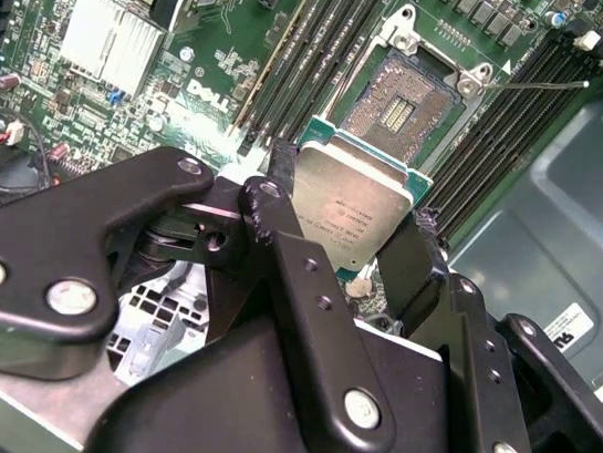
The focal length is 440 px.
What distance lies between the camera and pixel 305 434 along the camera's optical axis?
0.205 ft

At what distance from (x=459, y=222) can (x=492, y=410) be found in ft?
0.742

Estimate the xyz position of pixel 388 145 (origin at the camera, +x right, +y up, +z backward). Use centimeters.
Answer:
(5.4, 5.0, -26.7)

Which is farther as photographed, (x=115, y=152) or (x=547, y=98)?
(x=115, y=152)

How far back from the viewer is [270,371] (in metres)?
0.071

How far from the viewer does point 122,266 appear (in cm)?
9.4

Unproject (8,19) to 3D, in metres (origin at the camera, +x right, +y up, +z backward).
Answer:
(-0.161, 0.114, -0.242)

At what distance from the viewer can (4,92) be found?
0.263 metres

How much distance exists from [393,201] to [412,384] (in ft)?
0.264

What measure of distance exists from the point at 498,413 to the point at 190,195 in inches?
3.05

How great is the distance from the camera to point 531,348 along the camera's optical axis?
105mm

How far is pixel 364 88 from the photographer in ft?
0.824

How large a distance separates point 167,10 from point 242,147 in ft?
0.345

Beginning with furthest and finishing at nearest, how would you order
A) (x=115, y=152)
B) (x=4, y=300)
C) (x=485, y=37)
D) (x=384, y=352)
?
(x=115, y=152) → (x=485, y=37) → (x=384, y=352) → (x=4, y=300)

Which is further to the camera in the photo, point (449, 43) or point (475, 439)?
point (449, 43)

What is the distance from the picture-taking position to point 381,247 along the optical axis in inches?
6.44

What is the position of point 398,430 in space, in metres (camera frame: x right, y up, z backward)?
(0.016, -0.034, -0.072)

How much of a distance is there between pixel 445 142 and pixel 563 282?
4.14 inches

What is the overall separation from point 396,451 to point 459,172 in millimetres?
231

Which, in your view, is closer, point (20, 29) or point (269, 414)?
point (269, 414)

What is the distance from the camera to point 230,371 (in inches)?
2.65

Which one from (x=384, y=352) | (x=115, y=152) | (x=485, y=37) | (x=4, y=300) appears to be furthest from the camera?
(x=115, y=152)

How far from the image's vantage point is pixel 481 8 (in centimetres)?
22.7
